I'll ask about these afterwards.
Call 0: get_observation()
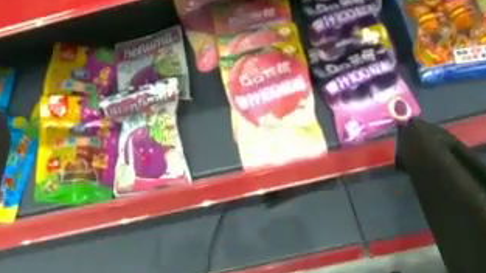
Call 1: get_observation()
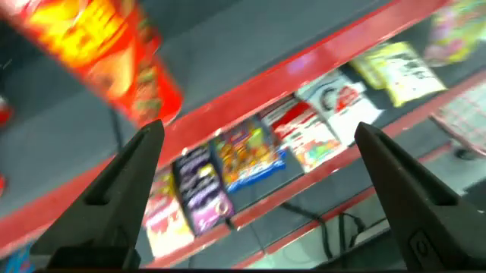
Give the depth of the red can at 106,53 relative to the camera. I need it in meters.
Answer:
0.196 meters
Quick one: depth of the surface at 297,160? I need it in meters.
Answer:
0.656 meters
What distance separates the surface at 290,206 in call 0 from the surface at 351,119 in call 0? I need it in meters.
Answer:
0.391 meters
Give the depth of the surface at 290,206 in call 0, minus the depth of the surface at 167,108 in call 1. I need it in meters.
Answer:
0.768 meters
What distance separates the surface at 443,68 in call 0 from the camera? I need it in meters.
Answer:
0.691 meters
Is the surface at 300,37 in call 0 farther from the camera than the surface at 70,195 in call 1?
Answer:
Yes
